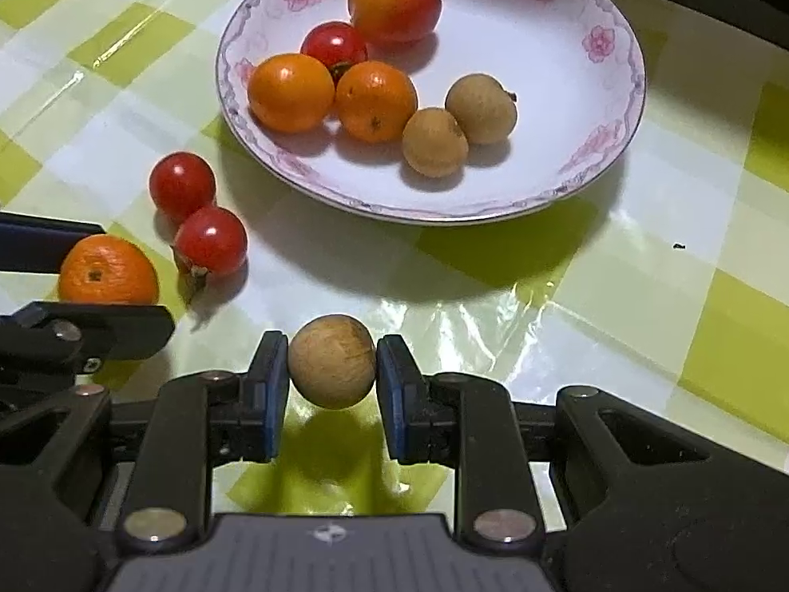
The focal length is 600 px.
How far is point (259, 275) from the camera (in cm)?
22.7
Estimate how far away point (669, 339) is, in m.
0.190
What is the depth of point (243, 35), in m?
0.263
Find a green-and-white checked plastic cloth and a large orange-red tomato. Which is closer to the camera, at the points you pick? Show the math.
Green-and-white checked plastic cloth: at (721, 281), depth ≈ 19.9 cm
Large orange-red tomato: at (393, 0), depth ≈ 25.2 cm
Depths: 19.9 < 25.2
Answer: green-and-white checked plastic cloth
